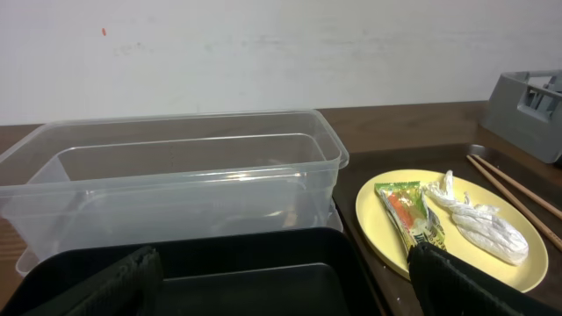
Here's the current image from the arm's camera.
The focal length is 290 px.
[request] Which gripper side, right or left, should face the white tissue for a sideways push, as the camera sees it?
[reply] right
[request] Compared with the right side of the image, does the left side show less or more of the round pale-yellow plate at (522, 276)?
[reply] less
